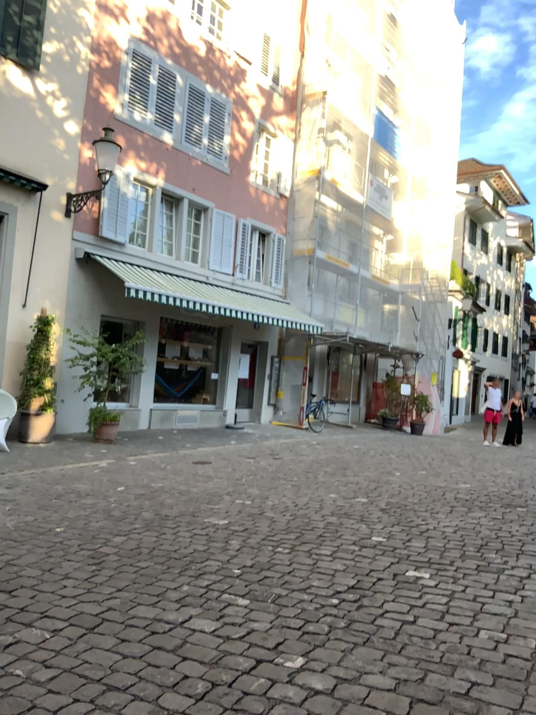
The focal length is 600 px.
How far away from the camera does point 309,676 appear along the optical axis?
242cm

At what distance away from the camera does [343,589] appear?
3.44 meters

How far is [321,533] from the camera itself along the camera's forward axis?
457cm

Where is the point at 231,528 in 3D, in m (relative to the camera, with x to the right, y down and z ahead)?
(-0.28, 1.39, 4.66)

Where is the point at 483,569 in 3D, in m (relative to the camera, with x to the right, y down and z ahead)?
(1.39, 1.42, 3.85)

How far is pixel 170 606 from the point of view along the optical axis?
10.4 ft

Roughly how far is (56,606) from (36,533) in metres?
1.34

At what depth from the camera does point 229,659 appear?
102 inches

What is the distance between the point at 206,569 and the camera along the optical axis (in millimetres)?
3748

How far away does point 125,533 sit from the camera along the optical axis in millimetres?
4453

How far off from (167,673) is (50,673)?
0.49 metres

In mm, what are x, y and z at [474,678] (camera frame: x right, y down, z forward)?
(834, 1320, 2393)

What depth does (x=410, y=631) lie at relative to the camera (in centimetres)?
288

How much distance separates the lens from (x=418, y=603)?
10.7ft
